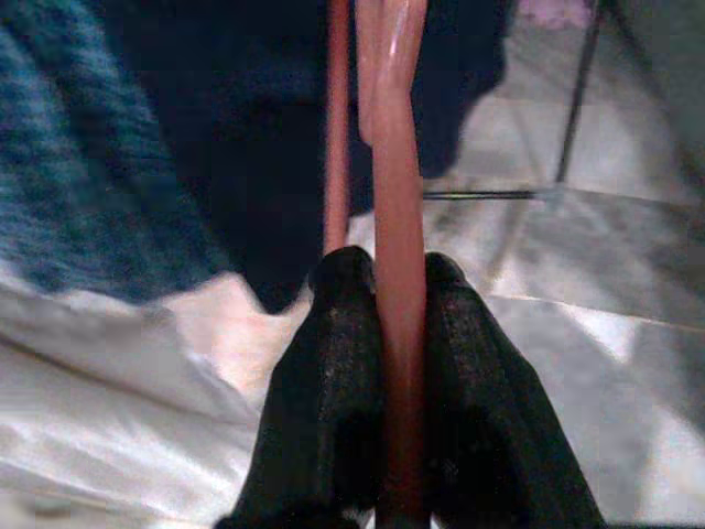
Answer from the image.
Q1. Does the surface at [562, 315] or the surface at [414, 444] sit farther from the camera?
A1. surface at [562, 315]

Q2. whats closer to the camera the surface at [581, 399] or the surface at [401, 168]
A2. surface at [401, 168]

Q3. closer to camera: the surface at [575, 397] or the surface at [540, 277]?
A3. surface at [575, 397]

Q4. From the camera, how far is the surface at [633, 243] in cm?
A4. 87

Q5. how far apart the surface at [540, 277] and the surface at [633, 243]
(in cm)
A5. 21

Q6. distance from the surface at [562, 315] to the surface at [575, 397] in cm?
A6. 15

